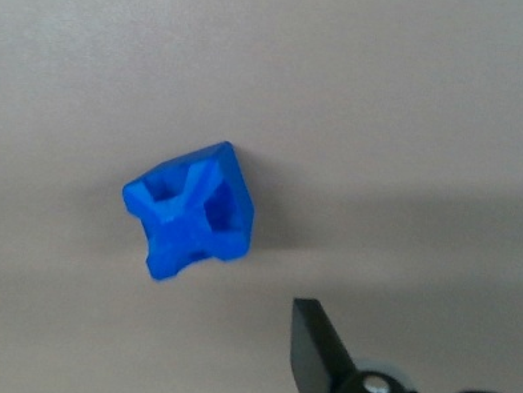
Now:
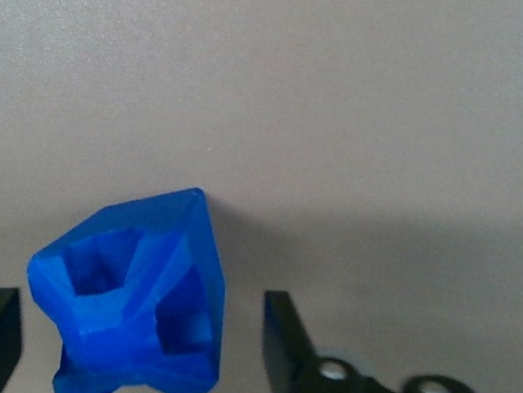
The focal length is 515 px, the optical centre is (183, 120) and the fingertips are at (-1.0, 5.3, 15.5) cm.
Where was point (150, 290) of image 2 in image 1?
[200, 195]
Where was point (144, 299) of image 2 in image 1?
[196, 200]
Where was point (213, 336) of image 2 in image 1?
[244, 223]
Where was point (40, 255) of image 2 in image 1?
[128, 185]
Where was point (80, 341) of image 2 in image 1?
[161, 227]
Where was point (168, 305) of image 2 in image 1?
[211, 203]
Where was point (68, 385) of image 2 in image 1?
[155, 259]
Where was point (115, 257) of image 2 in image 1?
[174, 183]
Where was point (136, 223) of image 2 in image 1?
[185, 161]
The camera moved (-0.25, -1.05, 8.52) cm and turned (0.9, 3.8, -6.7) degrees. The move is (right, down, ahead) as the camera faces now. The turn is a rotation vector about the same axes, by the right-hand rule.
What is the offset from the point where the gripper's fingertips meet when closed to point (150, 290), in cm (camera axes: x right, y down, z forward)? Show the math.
Same point in image 1: (200, 195)
Lens distortion: small
Without the rotation = (200, 195) rotated by (-0.9, -3.8, 6.7) degrees = (157, 203)
Shift in y = 203 − 290 = -87 px
Pixels from centre = 203 − 120 = 83 px
Depth = (focal length × move down − pixels from centre × move ahead) ÷ shift = (515 × (-1.05) − 83 × 8.52) ÷ (-87) = (-540.75 − 707.16) ÷ (-87) = -1247.91 ÷ (-87) = 14.3 cm
Right of the camera = (x − centre x) × depth ÷ focal length = (150 − 183) × 14.3 ÷ 515 = -0.9 cm
Down from the camera = (y − centre y) × depth ÷ focal length = (290 − 120) × 14.3 ÷ 515 = 4.7 cm
From the fingertips = (right, down, depth) − fingertips = (-0.9, 4.7, 14.3) − (-1.0, 5.3, 15.5) = (0.1, -0.6, -1.2) cm
Would closing now pinch that exact spot? yes
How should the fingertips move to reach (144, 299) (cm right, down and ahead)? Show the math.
Same point in image 1: (196, 200)
Lens distortion: small
Without the rotation = (196, 200) rotated by (-0.9, -3.8, 6.7) degrees = (152, 207)
Shift in y = 207 − 299 = -92 px
Pixels from centre = 207 − 120 = 87 px
Depth = (focal length × move down − pixels from centre × move ahead) ÷ shift = (515 × (-1.05) − 87 × 8.52) ÷ (-92) = (-540.75 − 741.24) ÷ (-92) = -1281.99 ÷ (-92) = 13.9 cm
Right of the camera = (x − centre x) × depth ÷ focal length = (144 − 183) × 13.9 ÷ 515 = -1.1 cm
Down from the camera = (y − centre y) × depth ÷ focal length = (299 − 120) × 13.9 ÷ 515 = 4.8 cm
From the fingertips = (right, down, depth) − fingertips = (-1.1, 4.8, 13.9) − (-1.0, 5.3, 15.5) = (-0.1, -0.5, -1.6) cm
Would closing now pinch that exact spot? yes
